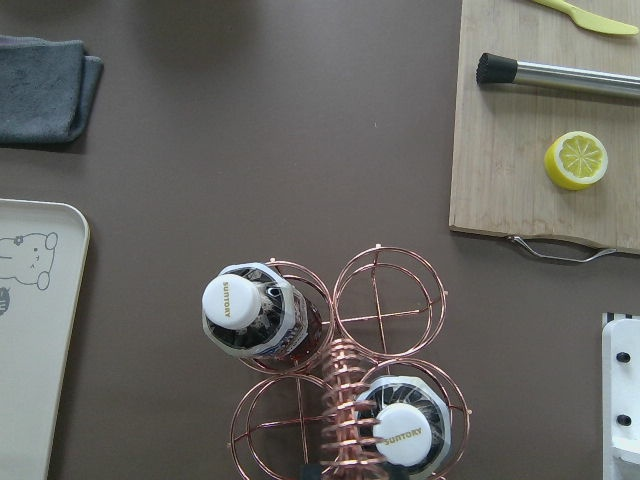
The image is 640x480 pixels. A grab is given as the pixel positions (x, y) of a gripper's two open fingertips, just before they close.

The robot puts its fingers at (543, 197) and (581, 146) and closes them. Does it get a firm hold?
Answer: No

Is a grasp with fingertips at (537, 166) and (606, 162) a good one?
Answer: Yes

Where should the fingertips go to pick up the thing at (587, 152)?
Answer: [[547, 135], [596, 193]]

